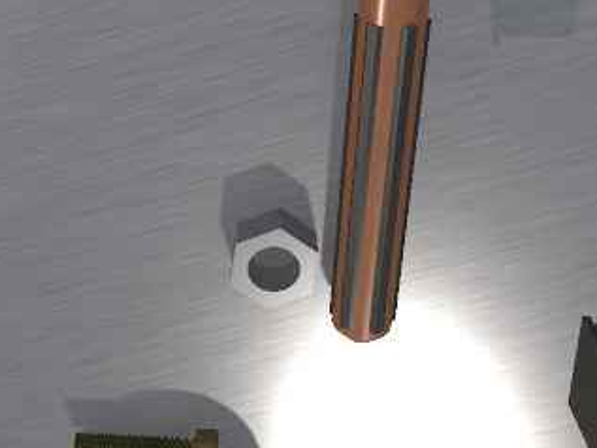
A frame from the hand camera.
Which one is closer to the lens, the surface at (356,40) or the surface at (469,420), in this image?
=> The surface at (356,40).
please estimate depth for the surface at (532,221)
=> 18.0 centimetres.
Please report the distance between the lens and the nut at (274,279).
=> 18.0 centimetres.
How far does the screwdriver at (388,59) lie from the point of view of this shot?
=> 14.9 centimetres.
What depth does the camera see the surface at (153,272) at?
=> 18.3 centimetres.
